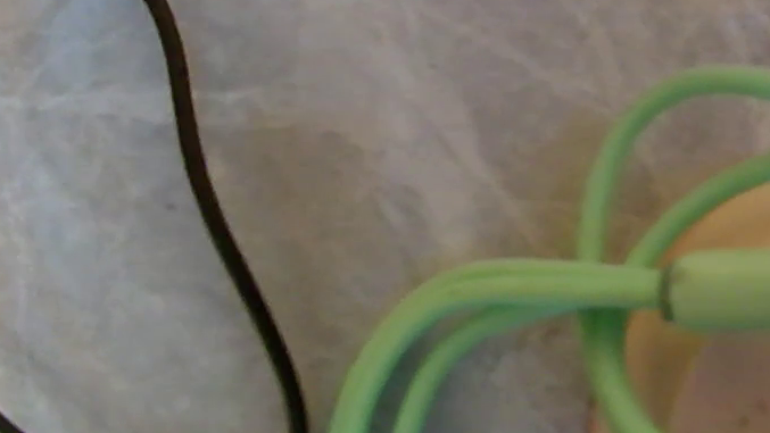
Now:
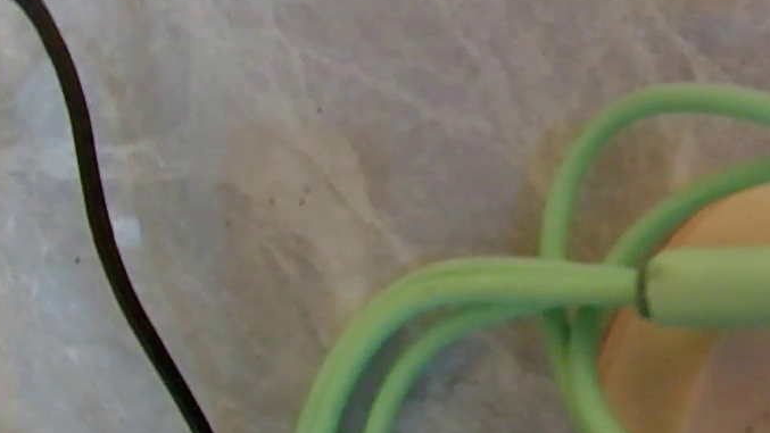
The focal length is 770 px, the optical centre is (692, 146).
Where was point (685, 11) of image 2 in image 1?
out of view
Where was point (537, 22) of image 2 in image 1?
out of view
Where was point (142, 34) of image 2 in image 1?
out of view
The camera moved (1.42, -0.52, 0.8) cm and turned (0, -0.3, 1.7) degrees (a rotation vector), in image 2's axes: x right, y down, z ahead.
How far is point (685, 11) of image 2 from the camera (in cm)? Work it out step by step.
Same point in image 1: out of view, so can't triangulate
Estimated depth ≈ 11.9 cm
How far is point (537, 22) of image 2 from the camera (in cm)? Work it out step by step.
Same point in image 1: out of view, so can't triangulate
Estimated depth ≈ 10.8 cm
